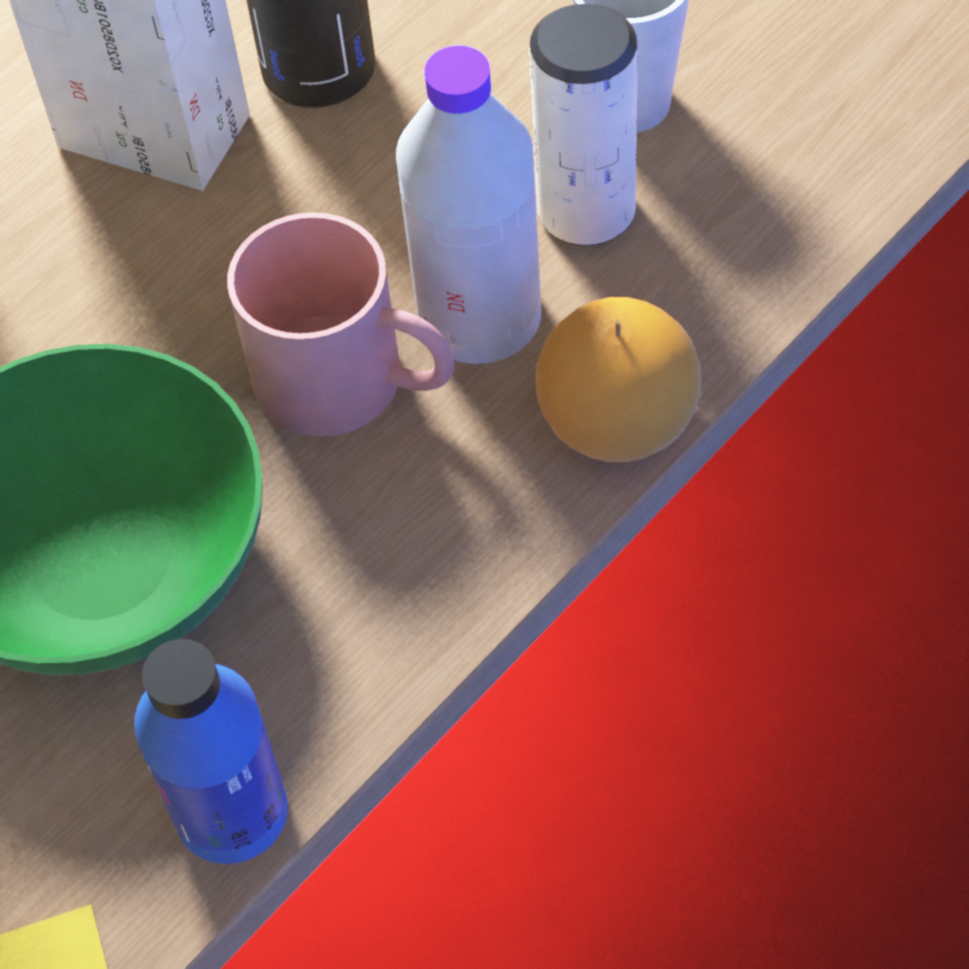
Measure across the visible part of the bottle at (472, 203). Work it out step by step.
Real size ~ 6.4 cm
Edges: (403, 208), (535, 200)
Size in the image = sqrt((535 - 403)**2 + (208 - 200)**2) = 132 px
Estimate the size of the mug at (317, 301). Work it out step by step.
Real size ~ 11.2 cm
Edges: (276, 220), (375, 417)
Size in the image = sqrt((375 - 276)**2 + (417 - 220)**2) = 220 px
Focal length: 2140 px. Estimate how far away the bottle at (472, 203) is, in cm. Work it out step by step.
Distance from the camera = focal length * real size / size in the image = 2140 * 6.4 / 132 = 103.8 cm
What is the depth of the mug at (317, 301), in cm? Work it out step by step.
Distance from the camera = focal length * real size / size in the image = 2140 * 11.2 / 220 = 108.9 cm
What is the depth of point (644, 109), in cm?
117.4
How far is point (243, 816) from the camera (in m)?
0.94
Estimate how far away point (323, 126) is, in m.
1.21
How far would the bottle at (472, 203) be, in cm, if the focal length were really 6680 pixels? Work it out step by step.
Distance from the camera = focal length * real size / size in the image = 6680 * 6.4 / 132 = 323.9 cm
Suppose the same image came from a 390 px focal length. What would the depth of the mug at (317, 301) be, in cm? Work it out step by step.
Distance from the camera = focal length * real size / size in the image = 390 * 11.2 / 220 = 19.9 cm
